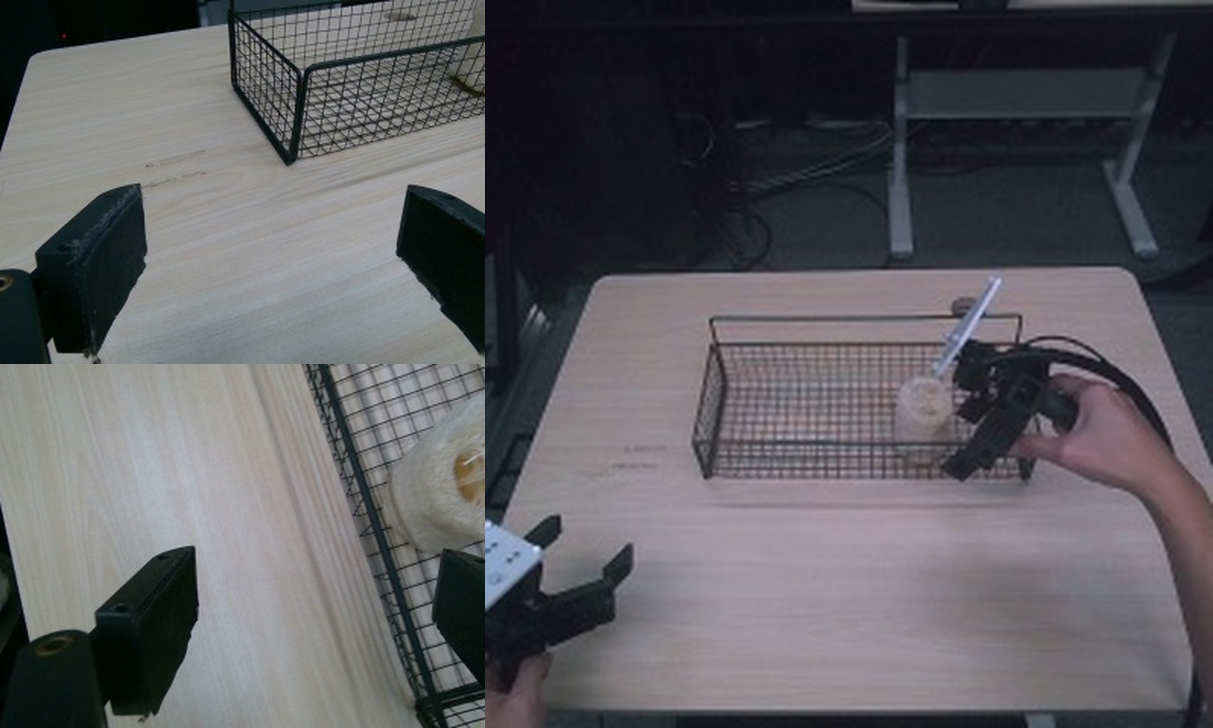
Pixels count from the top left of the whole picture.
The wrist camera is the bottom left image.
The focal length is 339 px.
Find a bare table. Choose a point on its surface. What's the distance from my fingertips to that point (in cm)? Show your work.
Where the fingertips would meet: at (309, 560), depth ≈ 11.2 cm
Bare table: at (148, 471), depth ≈ 23.9 cm
Forward = object depth - fingertip depth = 23.9 - 11.2 = 12.7 cm
Right of the fingertips ≈ -10.4 cm
Down from the fingertips ≈ -5.5 cm
Distance = sqrt(forward^2 + right^2 + down^2) = sqrt(12.7^2 + (-10.4)^2 + (-5.5)^2) = 17.3 cm
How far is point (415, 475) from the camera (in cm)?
15.1
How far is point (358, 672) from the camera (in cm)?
21.0
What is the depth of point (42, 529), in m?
0.24
